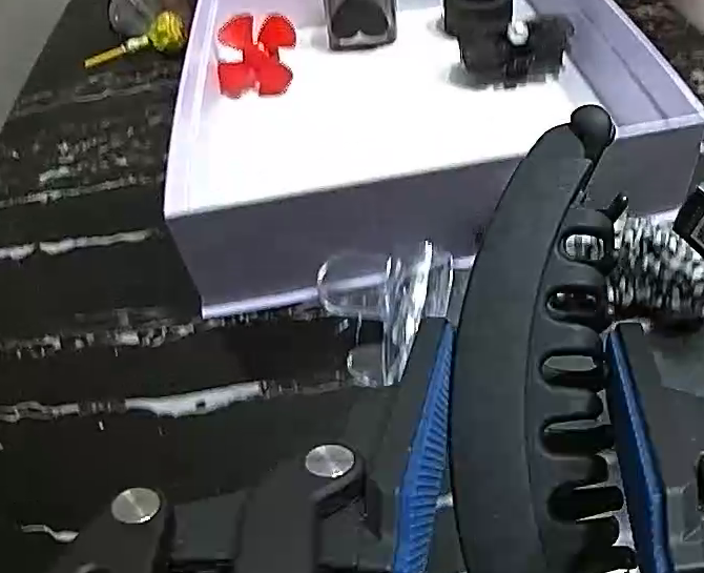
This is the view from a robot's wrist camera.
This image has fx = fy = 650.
Give me the range from the camera to pixel 337,338. No need to be exact.

The camera is 264 millimeters from pixel 337,338.

What's the range from the camera to pixel 434,410? No need to be exact.

That's 105 millimeters.

How far into the scene is pixel 605,132, counting from the camera? No need to be exact.

The depth is 128 millimeters.

What's the camera's distance to pixel 36,74? No need to be exact.

Depth: 436 millimeters.

What's the camera depth reading for pixel 230,389? No need to be exact.

255 millimeters, roughly.

what depth is pixel 351,457 at
No need to be exact.

Looks like 88 millimeters.

what depth is pixel 487,113 at
No need to be exact.

Its depth is about 334 millimeters.

Calculate the distance from pixel 487,113 to pixel 351,457. No need to be exact.

Close to 282 millimeters.

